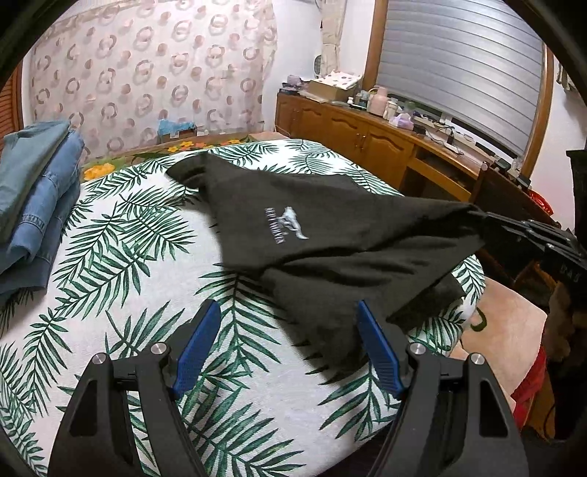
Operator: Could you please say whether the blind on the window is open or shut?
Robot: It is shut.
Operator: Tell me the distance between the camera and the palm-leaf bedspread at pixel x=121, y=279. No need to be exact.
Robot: 16 centimetres
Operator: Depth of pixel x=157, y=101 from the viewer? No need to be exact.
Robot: 131 centimetres
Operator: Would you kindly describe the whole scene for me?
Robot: A dark garment is spread across a surface covered in a white fabric with green leaves, and black gripper parts with blue pads reach in from the edge. A stack of blue clothing sits on the left. Behind are a patterned curtain, a long cabinet with assorted items on top, and a window with a grey blind.
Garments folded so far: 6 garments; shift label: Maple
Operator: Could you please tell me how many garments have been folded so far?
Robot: 6 garments
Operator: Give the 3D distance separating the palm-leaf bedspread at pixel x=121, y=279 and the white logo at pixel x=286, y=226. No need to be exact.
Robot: 16 centimetres
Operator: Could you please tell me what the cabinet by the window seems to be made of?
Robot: It seems to be made of brown wood.
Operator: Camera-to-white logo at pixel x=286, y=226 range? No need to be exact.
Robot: 20 centimetres
